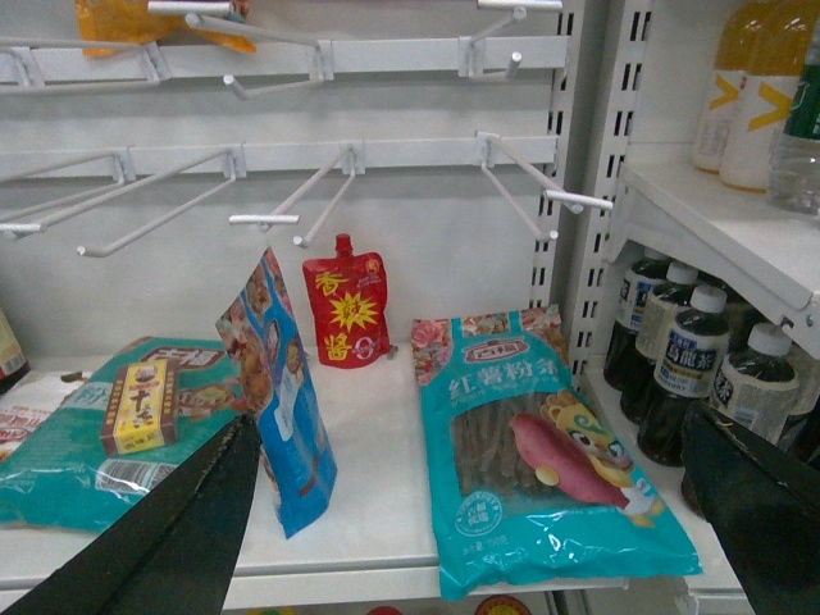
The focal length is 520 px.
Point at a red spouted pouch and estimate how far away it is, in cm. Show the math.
Position in the image: (347, 300)
Opposite edges: (312, 308), (387, 293)
Apparent size = √((387 − 312)² + (308 − 293)²) = 76 px
Real size ≈ 9.5 cm
Depth = focal length × real size / apparent size = 520 × 9.5 / 76 = 65.0 cm
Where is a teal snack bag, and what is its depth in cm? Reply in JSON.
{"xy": [537, 449], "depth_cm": 47.0}
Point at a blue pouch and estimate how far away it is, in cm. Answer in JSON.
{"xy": [285, 385], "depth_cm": 42.7}
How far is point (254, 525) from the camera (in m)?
0.46
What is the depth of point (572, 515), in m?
0.41
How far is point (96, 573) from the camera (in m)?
0.06
